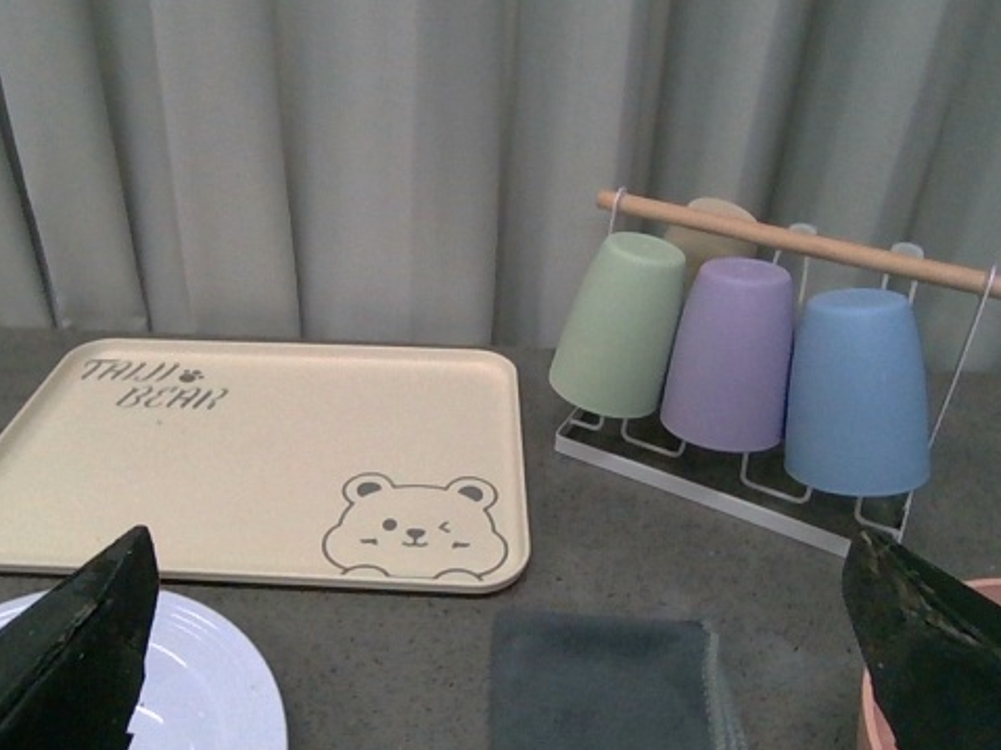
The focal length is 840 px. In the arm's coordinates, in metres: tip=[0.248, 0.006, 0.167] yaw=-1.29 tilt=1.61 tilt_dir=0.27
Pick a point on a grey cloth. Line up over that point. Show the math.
Grey cloth: at (617, 746)
Going straight down, the gripper lands: below the picture
Gap right in the picture: about 0.084 m
Gap up in the picture: about 0.189 m
Picture right, in the arm's axes = (cos(yaw), sin(yaw)) = (cos(-1.29), sin(-1.29)) = (0.277, -0.961)
Picture up, in the arm's axes = (-sin(yaw), cos(yaw)) = (0.961, 0.277)
Move = gap right * picture right + gap up * picture up = 0.084 * (0.277, -0.961) + 0.189 * (0.961, 0.277) = (0.205, -0.028) m
Target = tip + move = (0.248, 0.006) + (0.205, -0.028) = (0.453, -0.022) m
Length of the move = sqrt(0.205^2 + (-0.028)^2) = 0.207 m
Lined up before the move (within 0.02 m)? 0.207 >= 0.02, so no
